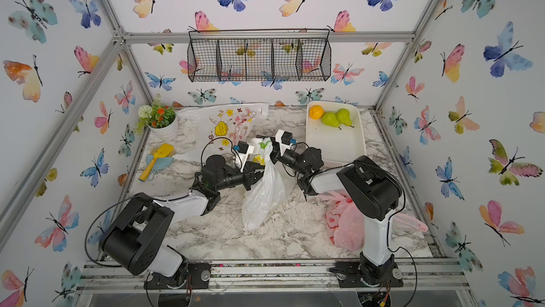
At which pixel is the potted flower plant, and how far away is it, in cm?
(161, 121), 101.1 cm
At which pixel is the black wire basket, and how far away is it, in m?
(219, 55), 0.993 m
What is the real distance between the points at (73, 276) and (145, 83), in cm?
79.2
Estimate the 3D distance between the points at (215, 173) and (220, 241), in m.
0.310
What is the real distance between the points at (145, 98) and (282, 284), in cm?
100.0
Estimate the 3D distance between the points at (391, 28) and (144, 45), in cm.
101.8
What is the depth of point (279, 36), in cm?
93.9
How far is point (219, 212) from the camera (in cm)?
89.2
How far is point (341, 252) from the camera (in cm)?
80.2
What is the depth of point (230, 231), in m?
0.846
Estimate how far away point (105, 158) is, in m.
0.892
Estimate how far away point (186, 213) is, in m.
0.573
